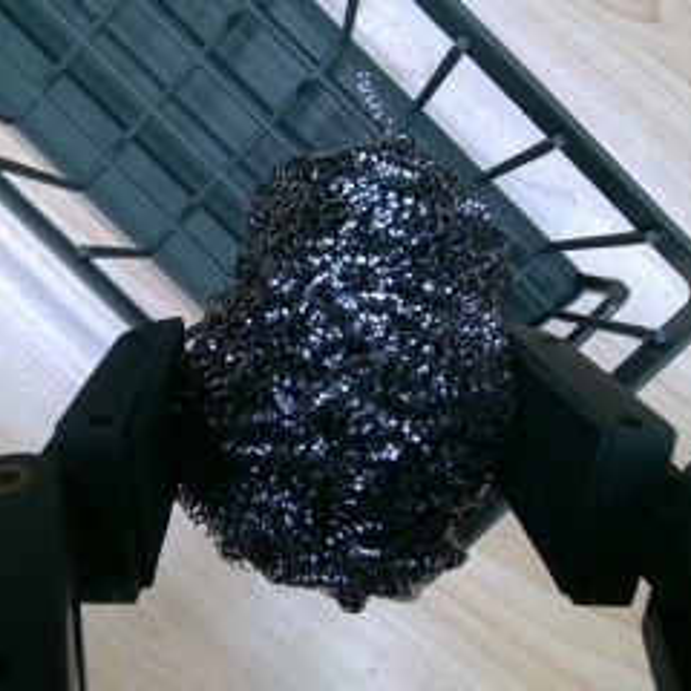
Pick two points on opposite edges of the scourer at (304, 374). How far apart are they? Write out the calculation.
Actual size ≈ 4.6 cm
Edges: (182, 374), (511, 374)
Size in the image = 511 - 182 = 329 px
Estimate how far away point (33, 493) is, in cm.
6.7
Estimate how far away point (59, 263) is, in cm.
23.0
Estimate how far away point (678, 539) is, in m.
0.068
